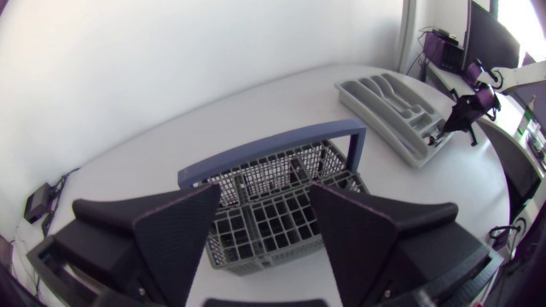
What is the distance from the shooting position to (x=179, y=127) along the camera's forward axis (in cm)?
57.4

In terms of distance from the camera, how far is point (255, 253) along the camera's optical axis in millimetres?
190

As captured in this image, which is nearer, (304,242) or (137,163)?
(304,242)

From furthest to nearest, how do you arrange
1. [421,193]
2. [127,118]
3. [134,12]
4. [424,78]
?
[424,78] → [127,118] → [134,12] → [421,193]

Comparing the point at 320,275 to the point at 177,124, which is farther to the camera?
the point at 177,124

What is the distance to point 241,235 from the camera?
0.21 m

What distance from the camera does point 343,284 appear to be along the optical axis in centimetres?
6.2

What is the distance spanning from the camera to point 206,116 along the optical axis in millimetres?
598

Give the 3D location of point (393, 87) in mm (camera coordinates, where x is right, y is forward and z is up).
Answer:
(489, 599, 196)

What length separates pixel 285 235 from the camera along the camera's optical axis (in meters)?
0.20

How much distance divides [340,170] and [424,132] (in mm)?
366

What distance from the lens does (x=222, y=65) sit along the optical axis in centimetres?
60.5

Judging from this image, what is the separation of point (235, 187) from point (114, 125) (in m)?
0.55

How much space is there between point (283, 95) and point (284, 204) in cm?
46.9

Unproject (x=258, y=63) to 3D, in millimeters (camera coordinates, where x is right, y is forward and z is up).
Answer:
(-25, 667, 275)

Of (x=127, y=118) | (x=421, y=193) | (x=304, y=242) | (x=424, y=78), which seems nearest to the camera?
(x=304, y=242)

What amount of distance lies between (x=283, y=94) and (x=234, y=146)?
0.27 metres

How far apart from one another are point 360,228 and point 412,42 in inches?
38.95

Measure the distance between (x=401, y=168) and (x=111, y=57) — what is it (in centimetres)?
83.5

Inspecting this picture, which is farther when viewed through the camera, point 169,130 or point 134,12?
point 169,130

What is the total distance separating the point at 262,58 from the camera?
66.0cm

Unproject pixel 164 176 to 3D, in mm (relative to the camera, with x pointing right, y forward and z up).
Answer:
(-254, 435, -93)

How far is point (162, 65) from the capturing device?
0.50m
